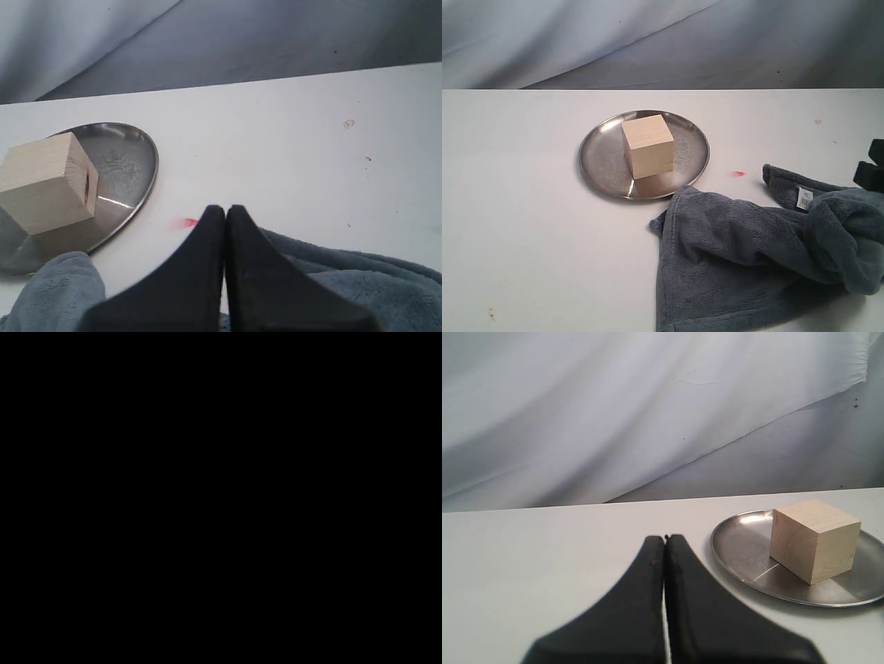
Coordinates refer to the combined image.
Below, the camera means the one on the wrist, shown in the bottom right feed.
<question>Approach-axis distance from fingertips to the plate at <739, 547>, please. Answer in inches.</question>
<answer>11</answer>
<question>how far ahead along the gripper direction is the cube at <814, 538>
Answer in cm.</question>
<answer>19</answer>
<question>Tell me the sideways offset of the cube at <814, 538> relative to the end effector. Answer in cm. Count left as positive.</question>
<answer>-15</answer>
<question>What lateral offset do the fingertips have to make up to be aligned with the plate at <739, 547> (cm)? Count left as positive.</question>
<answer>-9</answer>
